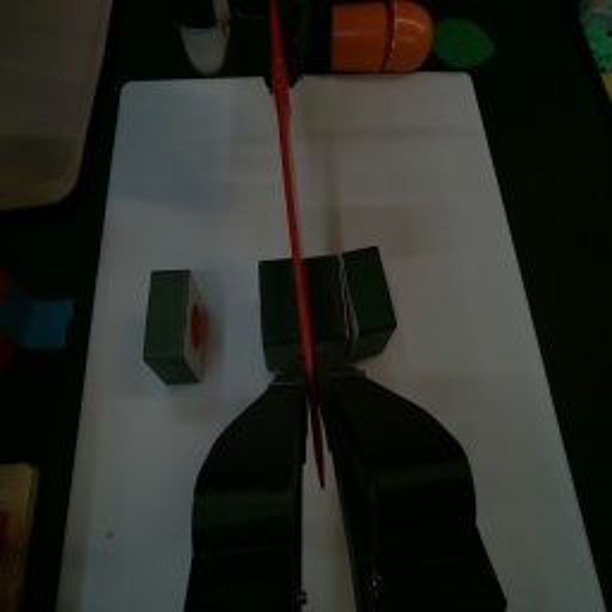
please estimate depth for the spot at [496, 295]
That's 23.4 centimetres.

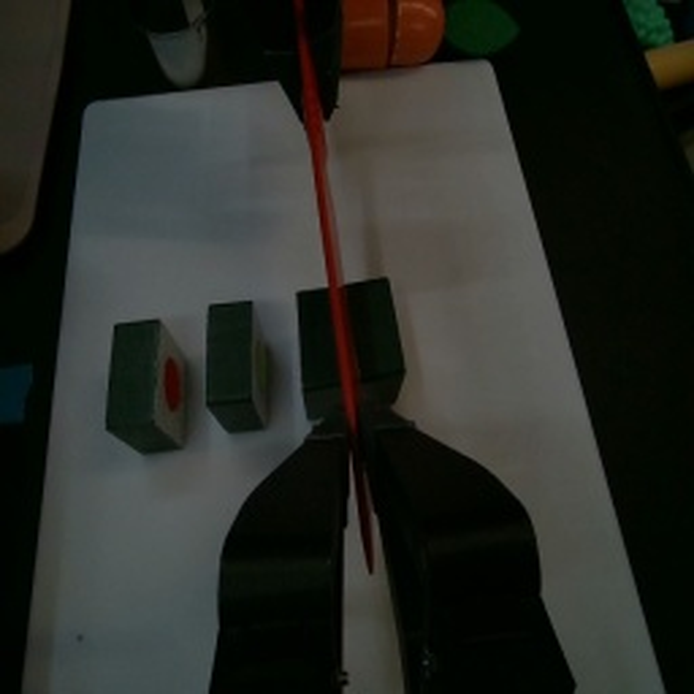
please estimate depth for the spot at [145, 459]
That's 20.4 centimetres.

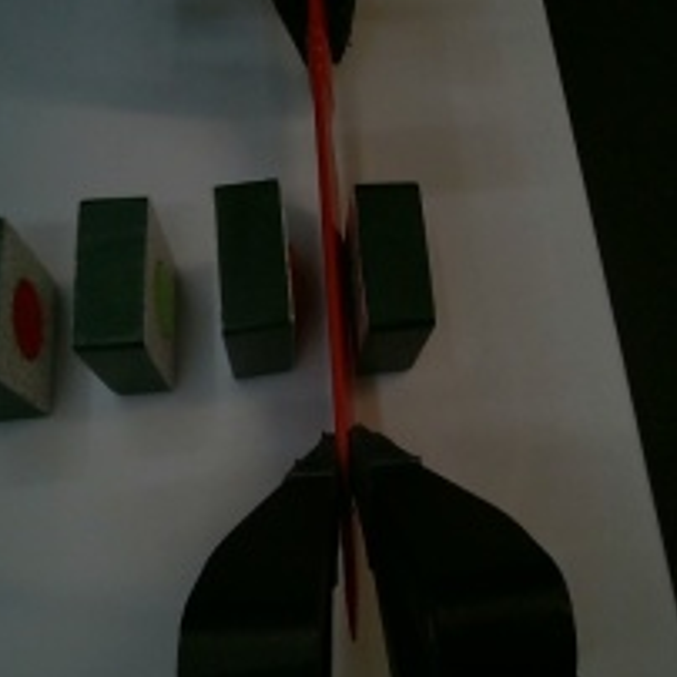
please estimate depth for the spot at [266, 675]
That's 6.8 centimetres.

